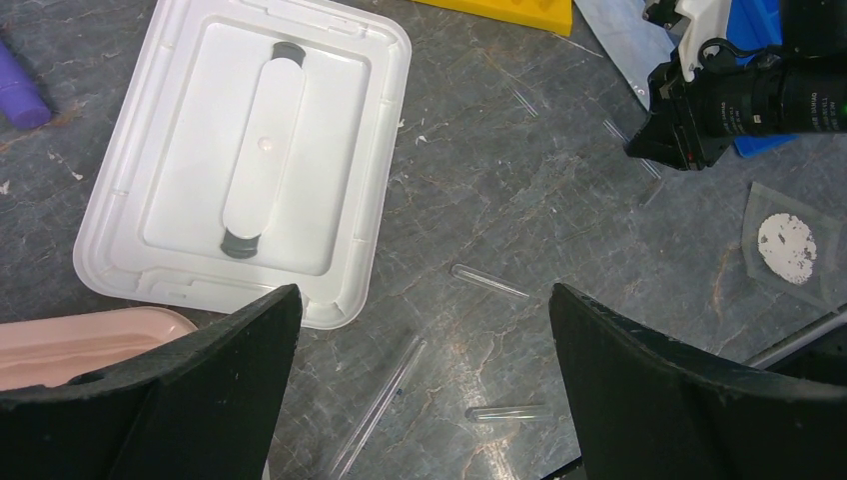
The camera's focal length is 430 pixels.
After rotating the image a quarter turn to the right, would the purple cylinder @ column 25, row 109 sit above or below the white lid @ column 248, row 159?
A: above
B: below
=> A: above
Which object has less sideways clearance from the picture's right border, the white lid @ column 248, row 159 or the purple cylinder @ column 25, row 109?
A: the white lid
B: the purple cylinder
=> A: the white lid
